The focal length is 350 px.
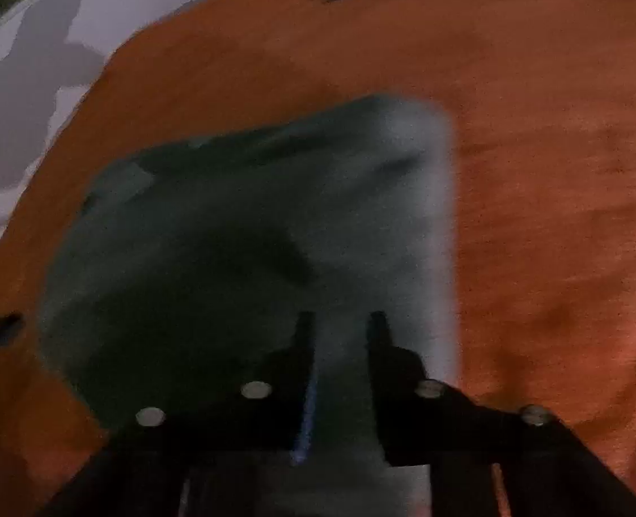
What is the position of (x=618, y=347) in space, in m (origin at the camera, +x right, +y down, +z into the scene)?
(0.162, 0.054, 0.134)

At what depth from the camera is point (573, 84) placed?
216 mm

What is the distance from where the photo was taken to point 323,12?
44.1 cm

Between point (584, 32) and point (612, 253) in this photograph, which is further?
point (584, 32)

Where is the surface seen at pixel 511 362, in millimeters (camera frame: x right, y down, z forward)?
(102, 58, 161)

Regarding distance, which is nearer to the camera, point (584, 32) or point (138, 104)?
point (584, 32)

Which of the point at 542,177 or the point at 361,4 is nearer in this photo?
the point at 542,177

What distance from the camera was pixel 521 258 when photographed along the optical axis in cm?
18.3

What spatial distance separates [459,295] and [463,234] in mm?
42

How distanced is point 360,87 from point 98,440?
1.385 feet

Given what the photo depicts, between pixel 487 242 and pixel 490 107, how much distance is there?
12.7 centimetres

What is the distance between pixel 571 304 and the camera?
6.22 inches

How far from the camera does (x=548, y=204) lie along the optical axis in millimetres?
189

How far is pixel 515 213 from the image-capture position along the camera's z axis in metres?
0.20

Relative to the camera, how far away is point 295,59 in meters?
0.39

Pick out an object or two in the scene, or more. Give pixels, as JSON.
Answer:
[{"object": "folded dark green garment", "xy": [242, 257]}]

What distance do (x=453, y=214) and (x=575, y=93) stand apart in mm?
169

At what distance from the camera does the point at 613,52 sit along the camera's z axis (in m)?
0.21
